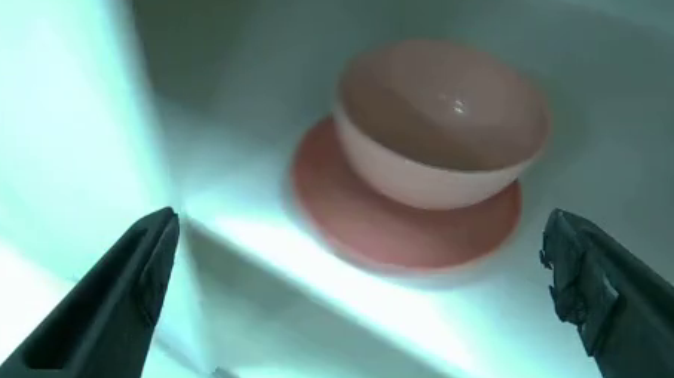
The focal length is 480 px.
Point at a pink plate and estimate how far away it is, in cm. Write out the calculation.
Position in the image: (395, 236)
Opposite edges: (292, 173), (500, 244)
Apparent size = sqrt((500 - 292)^2 + (244 - 173)^2) = 220 px
Actual size ≈ 15.2 cm
Distance = focal length * actual size / apparent size = 480 * 15.2 / 220 = 33.2 cm
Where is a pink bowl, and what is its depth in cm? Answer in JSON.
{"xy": [441, 116], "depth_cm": 35.4}
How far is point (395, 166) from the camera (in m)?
0.286
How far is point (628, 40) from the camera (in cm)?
49.6
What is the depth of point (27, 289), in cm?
74.9
